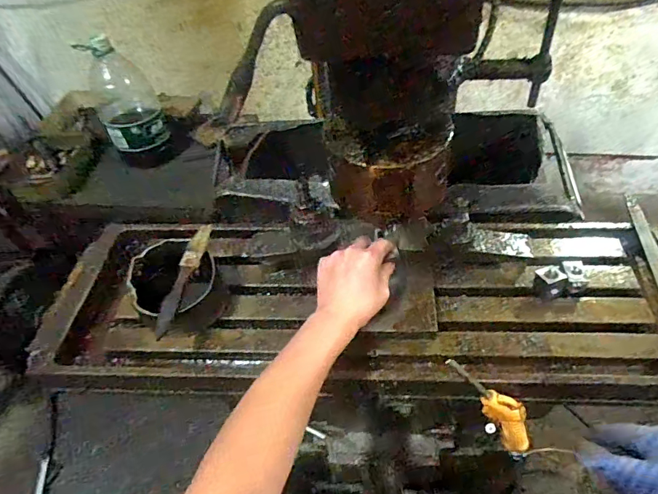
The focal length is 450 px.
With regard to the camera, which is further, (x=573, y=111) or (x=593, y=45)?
(x=573, y=111)

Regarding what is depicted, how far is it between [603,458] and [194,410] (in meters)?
0.464

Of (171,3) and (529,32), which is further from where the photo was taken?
(171,3)

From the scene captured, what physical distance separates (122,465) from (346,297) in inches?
12.23

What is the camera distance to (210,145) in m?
1.557

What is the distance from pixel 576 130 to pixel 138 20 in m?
1.705

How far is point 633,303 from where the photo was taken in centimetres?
51.0

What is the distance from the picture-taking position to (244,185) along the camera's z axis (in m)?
0.684

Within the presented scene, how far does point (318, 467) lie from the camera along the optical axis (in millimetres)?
580

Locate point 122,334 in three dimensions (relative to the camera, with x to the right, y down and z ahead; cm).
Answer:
(-24.8, 10.7, 55.5)

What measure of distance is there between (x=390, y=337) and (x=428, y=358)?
4.9cm

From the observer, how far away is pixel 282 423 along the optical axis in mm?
338

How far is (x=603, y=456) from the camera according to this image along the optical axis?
0.350 metres

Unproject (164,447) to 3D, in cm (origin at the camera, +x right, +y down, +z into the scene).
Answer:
(-19.5, 24.1, 53.6)

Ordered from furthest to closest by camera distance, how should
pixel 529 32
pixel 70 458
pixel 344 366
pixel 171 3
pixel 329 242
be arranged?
pixel 171 3 → pixel 529 32 → pixel 344 366 → pixel 329 242 → pixel 70 458

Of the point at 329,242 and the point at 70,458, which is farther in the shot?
the point at 329,242

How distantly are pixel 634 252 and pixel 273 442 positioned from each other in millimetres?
545

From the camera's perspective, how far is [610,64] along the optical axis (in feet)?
4.883

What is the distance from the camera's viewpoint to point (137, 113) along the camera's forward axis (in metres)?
1.457

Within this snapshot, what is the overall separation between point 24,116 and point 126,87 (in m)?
0.838

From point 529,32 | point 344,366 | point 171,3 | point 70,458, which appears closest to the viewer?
point 70,458

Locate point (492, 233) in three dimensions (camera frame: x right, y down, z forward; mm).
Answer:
(204, -15, 541)

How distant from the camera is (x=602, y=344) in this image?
1.579 ft
